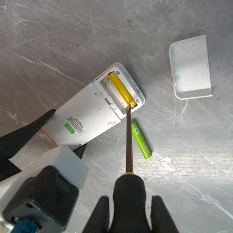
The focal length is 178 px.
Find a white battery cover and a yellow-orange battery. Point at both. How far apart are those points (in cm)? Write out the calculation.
White battery cover: pixel (191, 68), depth ≈ 18.5 cm
Yellow-orange battery: pixel (120, 85), depth ≈ 19.7 cm
Offset across the image ≈ 7.6 cm
Depth offset = 19.7 − 18.5 = 1.2 cm
Total distance = √(offset across the image² + depth offset²) = √(7.6² + 1.2²) = 7.7 cm
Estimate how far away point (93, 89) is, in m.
0.207
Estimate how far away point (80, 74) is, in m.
0.236
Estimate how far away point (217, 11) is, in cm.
17.0
